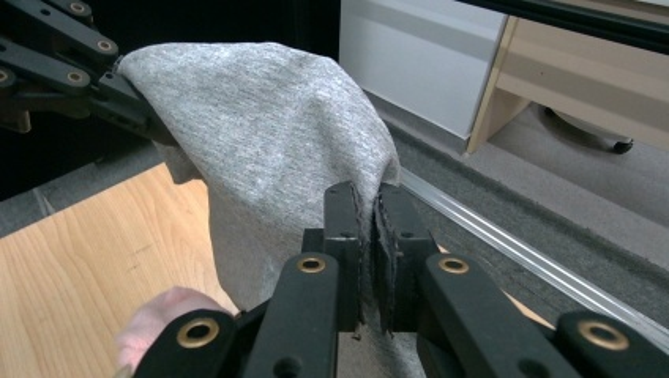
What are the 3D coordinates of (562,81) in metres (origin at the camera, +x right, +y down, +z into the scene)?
(0.725, -0.342, 1.079)

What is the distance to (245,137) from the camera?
11.3cm

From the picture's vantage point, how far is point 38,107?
0.14 meters

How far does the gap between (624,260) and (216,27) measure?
159.0 cm

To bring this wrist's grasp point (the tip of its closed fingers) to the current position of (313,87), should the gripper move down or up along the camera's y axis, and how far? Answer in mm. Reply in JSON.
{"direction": "up", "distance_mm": 40}

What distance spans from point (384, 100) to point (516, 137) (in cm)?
62.3

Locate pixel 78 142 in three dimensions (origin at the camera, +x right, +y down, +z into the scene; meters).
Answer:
(-0.980, -0.177, 1.305)

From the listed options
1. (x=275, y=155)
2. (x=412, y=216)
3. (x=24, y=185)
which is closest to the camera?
(x=412, y=216)

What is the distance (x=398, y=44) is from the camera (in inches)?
56.15

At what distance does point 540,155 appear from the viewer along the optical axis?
4.757ft

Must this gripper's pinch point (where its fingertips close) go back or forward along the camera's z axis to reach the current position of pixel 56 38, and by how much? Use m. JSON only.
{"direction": "forward", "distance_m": 0.037}

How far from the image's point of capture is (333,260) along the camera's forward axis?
6.9 centimetres

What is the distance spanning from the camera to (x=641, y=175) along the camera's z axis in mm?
1348

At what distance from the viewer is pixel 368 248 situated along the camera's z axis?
0.09 metres

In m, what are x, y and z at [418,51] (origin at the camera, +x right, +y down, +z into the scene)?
(0.340, -0.551, 1.366)

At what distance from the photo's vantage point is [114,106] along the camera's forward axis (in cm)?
14.8

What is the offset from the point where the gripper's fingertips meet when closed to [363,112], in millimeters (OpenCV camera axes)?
(1, -32, 3)

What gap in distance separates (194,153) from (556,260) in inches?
49.62

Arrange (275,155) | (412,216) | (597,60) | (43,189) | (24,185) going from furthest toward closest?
(43,189), (24,185), (597,60), (275,155), (412,216)

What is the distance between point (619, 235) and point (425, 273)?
1.44 m

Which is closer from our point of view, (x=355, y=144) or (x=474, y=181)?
(x=355, y=144)

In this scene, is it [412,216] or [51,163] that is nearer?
[412,216]

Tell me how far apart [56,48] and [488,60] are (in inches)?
50.60

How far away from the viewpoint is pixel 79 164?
1.36 m

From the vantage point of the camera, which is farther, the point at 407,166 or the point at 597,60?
the point at 407,166

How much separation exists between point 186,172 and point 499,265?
111.3 cm

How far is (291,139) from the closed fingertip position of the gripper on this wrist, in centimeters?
3.2
